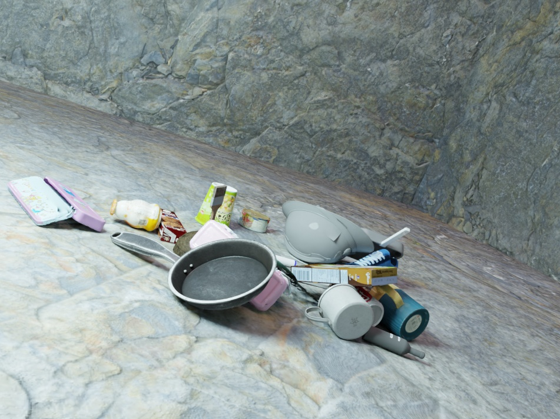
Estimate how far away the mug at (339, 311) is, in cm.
99.6
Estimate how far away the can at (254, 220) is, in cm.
155.2
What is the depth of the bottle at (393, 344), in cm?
99.9
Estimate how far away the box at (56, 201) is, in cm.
111.0
